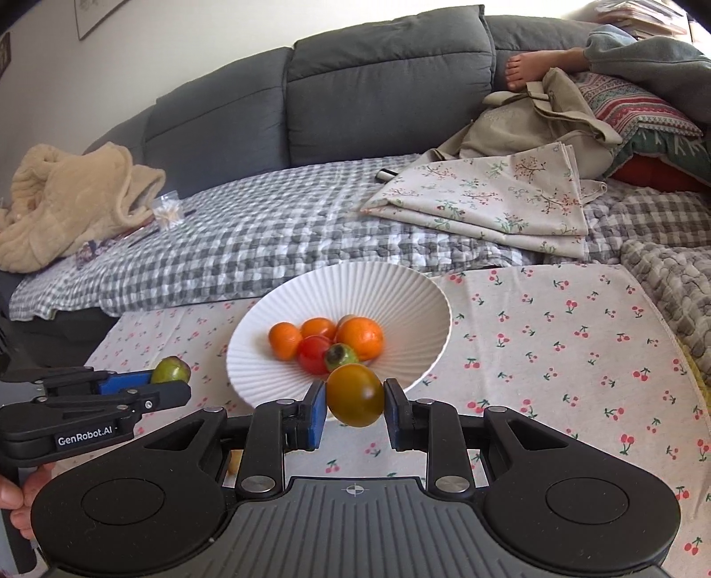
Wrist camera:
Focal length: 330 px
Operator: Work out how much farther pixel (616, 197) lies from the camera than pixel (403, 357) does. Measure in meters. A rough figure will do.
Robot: 0.08 meters.
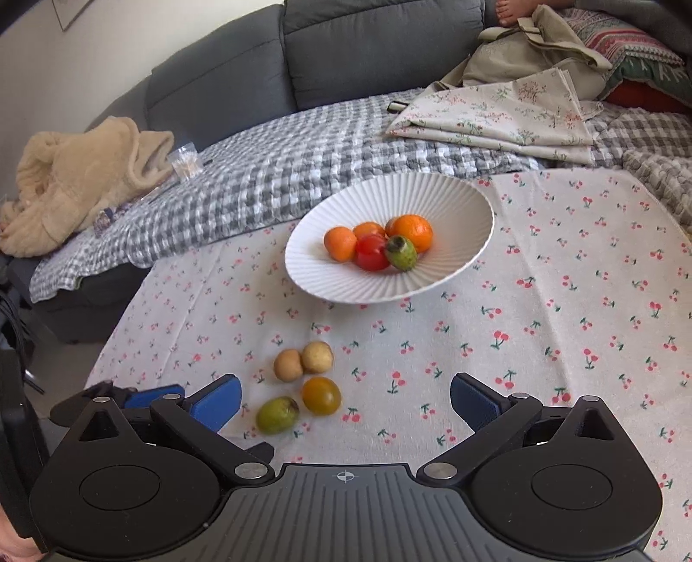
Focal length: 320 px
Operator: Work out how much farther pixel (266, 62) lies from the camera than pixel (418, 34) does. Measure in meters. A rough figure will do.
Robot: 0.16 meters.
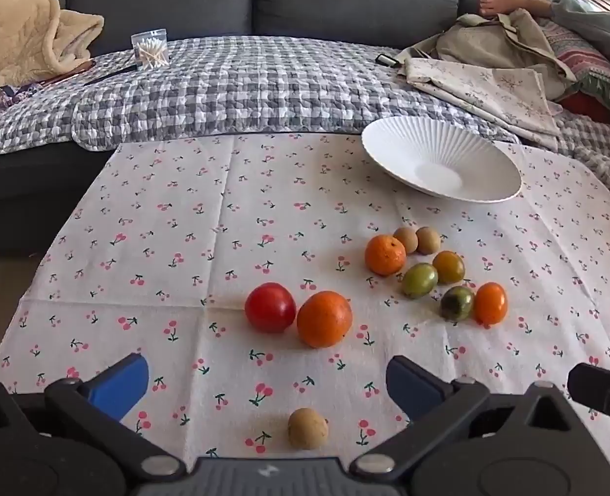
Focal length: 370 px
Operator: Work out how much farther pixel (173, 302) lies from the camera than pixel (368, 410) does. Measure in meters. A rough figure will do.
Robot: 0.06 meters.
